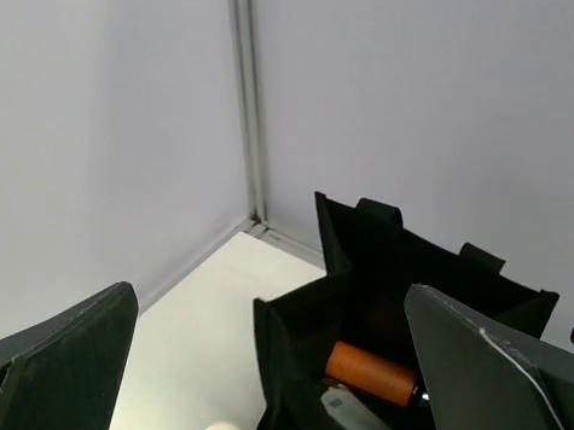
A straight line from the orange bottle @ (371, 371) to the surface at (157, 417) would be 29.7 centimeters long.
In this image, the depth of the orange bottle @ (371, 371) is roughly 61.2 centimeters.
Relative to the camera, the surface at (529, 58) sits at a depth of 55.2 centimeters.
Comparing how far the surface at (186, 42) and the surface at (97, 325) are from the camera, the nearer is the surface at (97, 325).
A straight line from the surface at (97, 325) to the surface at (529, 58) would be 58.4 centimeters long.
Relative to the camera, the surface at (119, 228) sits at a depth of 69.6 centimeters.
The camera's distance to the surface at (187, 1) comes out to 66.6 centimeters.
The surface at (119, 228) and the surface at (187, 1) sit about 33.8 centimeters from each other.
